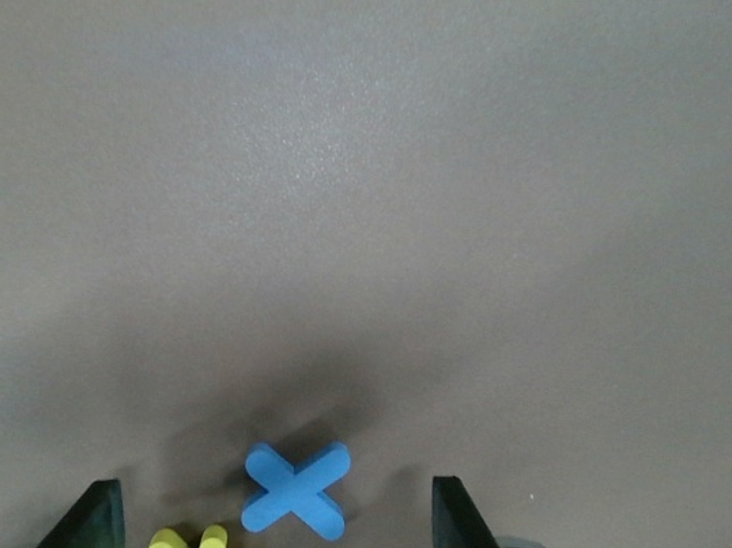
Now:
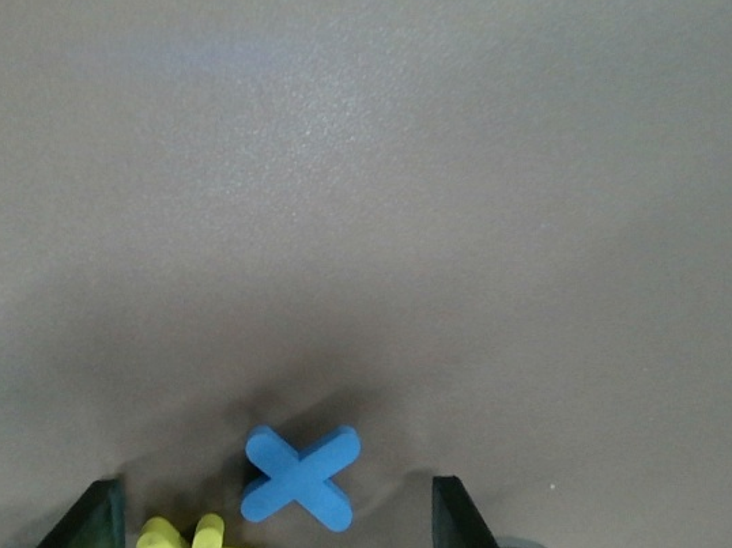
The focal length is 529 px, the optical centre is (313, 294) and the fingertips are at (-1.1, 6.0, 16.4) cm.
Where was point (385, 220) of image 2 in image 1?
[386, 230]
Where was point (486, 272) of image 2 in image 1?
[483, 282]
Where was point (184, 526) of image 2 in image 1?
[190, 537]
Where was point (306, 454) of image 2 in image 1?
[301, 469]
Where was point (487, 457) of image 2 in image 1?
[483, 460]
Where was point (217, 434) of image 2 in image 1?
[219, 450]
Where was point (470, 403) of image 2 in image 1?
[466, 408]
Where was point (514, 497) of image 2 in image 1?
[511, 497]
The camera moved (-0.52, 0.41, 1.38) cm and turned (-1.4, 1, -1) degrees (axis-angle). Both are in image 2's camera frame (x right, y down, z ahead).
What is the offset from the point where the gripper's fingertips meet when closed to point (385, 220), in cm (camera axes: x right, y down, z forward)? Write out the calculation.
Same point in image 1: (386, 230)
Lens distortion: small
Without the rotation = (386, 230) rotated by (1.4, -1, 1) degrees = (378, 218)
Disparity in x = 378 - 385 = -7 px, too small to triangulate
Depth: about 14.5 cm
Right of the camera = (x - centre x) * depth / focal length = (385 - 313) * 14.5 / 529 = 2.0 cm
Down from the camera = (y - centre y) * depth / focal length = (220 - 294) * 14.5 / 529 = -2.0 cm
Offset = (right, down, depth) - fingertips = (2.0, -2.0, 14.5) - (-1.1, 6.0, 16.4) = (3.1, -8.0, -1.9) cm
If I closed now, would that point be between the fingertips? no
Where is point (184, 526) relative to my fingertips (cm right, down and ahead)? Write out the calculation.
Same point in image 1: (190, 537)
Lens distortion: small
Without the rotation = (190, 537) rotated by (1.4, -1, 1) degrees = (178, 520)
Disparity in x = 178 - 184 = -6 px, too small to triangulate
Depth: about 15.1 cm
Right of the camera = (x - centre x) * depth / focal length = (184 - 313) * 15.1 / 529 = -3.7 cm
Down from the camera = (y - centre y) * depth / focal length = (526 - 294) * 15.1 / 529 = 6.6 cm
Offset = (right, down, depth) - fingertips = (-3.7, 6.6, 15.1) - (-1.1, 6.0, 16.4) = (-2.6, 0.6, -1.3) cm
If I closed now, would that point be between the fingertips? maybe
